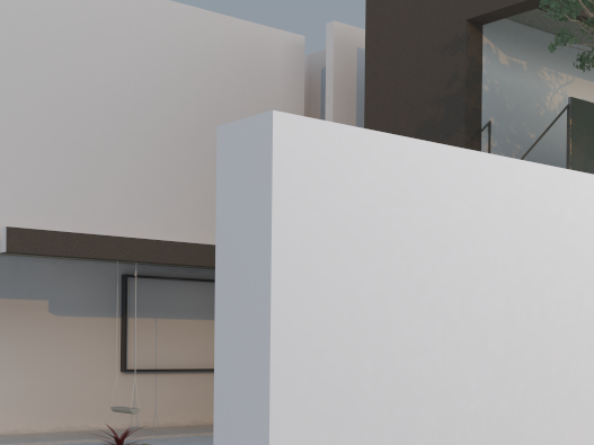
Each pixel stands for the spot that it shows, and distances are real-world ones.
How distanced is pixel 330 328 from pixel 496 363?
1.38 meters

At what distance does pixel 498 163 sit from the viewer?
6213mm

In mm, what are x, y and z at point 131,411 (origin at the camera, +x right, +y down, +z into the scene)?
(-1874, 2128, 11048)

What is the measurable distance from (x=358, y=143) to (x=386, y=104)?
8.03 m

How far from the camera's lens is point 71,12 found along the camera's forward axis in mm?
13010

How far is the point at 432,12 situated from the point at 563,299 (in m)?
7.05

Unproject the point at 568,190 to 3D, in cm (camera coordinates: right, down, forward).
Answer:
(178, -20, 666)

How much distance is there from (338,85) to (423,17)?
210 cm

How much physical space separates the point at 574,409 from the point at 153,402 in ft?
25.4

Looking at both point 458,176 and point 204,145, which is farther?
point 204,145

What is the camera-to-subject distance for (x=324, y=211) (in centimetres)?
526

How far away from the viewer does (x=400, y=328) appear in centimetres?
556

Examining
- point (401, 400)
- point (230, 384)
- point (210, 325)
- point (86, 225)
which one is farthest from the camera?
point (210, 325)

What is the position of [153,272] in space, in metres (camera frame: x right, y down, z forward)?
(-1.93, 0.67, 13.41)

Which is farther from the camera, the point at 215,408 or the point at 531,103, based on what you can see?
the point at 531,103

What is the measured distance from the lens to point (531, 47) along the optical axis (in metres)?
13.2

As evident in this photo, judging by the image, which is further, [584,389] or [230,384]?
[584,389]

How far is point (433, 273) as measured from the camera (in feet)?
18.9

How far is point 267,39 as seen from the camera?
15.1 meters

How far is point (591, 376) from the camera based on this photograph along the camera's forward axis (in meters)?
6.69

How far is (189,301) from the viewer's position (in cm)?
1371

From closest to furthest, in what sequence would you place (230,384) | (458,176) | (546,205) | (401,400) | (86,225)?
(230,384) → (401,400) → (458,176) → (546,205) → (86,225)

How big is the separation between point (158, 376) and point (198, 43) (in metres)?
4.67
